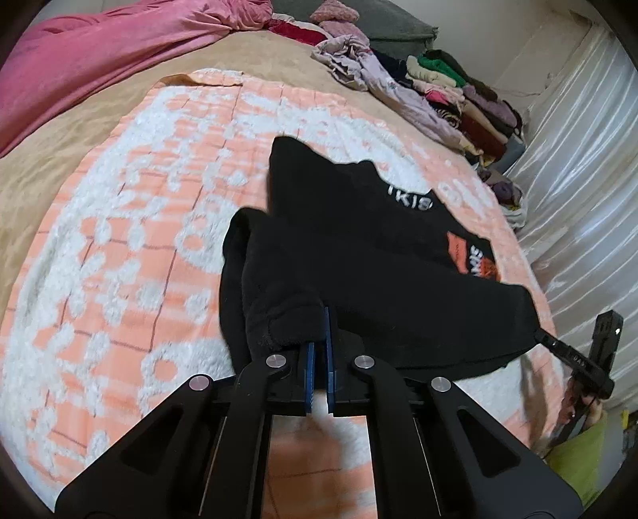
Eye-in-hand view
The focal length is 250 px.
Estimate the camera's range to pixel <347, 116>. 0.431 m
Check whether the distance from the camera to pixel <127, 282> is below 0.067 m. No
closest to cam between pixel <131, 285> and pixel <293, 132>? Pixel <131, 285>
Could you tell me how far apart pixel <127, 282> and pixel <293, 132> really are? 0.290 m
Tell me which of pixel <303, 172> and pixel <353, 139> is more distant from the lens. Pixel <353, 139>
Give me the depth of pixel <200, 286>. 0.153 m
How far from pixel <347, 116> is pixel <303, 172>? 0.302 m
